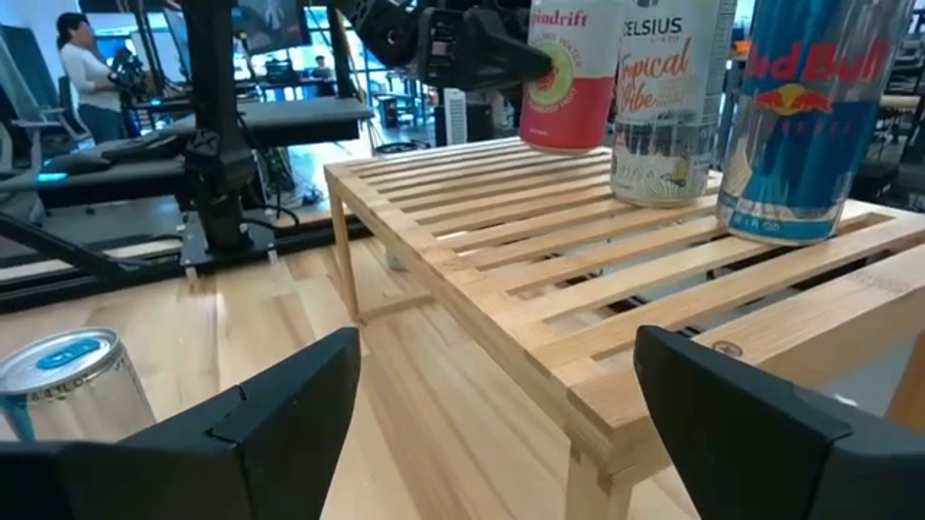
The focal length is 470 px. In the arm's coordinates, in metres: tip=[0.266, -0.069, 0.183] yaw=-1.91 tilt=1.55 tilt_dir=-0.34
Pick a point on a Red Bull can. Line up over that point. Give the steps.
Red Bull can: pixel (795, 122)
Where the gripper would land: below the image
Error right in the image ≈ 0.137 m
Error up in the image ≈ 0.112 m
Image right, in the arm's axes = (cos(yaw), sin(yaw)) = (cos(-1.91), sin(-1.91)) = (-0.333, -0.943)
Image up, in the arm's axes = (-sin(yaw), cos(yaw)) = (0.943, -0.333)
Move = error right × image right + error up × image up = 0.137 × (-0.333, -0.943) + 0.112 × (0.943, -0.333) = (0.060, -0.166) m
Target = tip + move = (0.266, -0.069) + (0.060, -0.166) = (0.326, -0.235) m
Distance to move = √(0.060² + (-0.166)²) = 0.177 m
Already lined up (within 0.02 m)? 0.177 ≥ 0.02, so no
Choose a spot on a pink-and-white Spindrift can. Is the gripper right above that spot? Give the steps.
Pink-and-white Spindrift can: pixel (567, 78)
Where the gripper would land: below the image
Error right in the image ≈ 0.067 m
Error up in the image ≈ 0.249 m
Image right, in the arm's axes = (cos(yaw), sin(yaw)) = (cos(-1.91), sin(-1.91)) = (-0.333, -0.943)
Image up, in the arm's axes = (-sin(yaw), cos(yaw)) = (0.943, -0.333)
Move = error right × image right + error up × image up = 0.067 × (-0.333, -0.943) + 0.249 × (0.943, -0.333) = (0.212, -0.146) m
Target = tip + move = (0.266, -0.069) + (0.212, -0.146) = (0.478, -0.215) m
Distance to move = √(0.212² + (-0.146)²) = 0.257 m
Lined up (within 0.02 m)? 0.257 ≥ 0.02, so no
